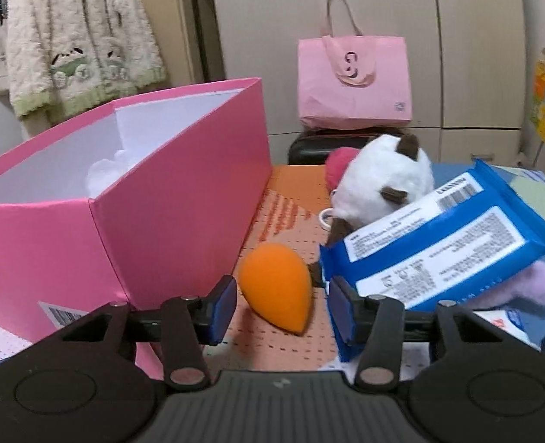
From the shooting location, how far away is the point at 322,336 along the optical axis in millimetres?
170

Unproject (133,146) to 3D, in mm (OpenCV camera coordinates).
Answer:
(-187, -99, 399)

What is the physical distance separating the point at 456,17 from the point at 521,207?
38.30 inches

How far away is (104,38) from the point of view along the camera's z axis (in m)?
0.80

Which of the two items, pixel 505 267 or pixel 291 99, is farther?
pixel 291 99

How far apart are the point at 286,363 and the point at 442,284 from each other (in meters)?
0.09

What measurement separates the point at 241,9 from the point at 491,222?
0.98 m

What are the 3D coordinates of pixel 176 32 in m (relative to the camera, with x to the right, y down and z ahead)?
(-0.355, -0.683, 0.993)

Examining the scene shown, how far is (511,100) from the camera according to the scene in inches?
32.79

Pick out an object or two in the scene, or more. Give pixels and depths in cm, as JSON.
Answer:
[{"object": "orange egg-shaped sponge", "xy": [276, 281], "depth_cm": 17.1}, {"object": "pink tote bag", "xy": [353, 82], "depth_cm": 80.5}, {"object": "white plush", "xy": [379, 182], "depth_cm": 21.1}, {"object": "blue wipes pack", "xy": [440, 248], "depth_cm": 15.4}, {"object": "pink box", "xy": [103, 243], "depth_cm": 9.7}]

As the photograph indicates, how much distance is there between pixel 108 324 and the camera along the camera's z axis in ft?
0.27

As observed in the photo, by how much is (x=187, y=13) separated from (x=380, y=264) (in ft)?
3.92

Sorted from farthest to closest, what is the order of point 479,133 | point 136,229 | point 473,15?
point 479,133, point 473,15, point 136,229

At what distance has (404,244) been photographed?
0.17 meters

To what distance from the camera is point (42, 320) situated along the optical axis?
14.2cm

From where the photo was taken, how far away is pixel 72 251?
102 millimetres

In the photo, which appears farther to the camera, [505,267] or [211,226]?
[211,226]

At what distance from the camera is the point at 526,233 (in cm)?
12.5
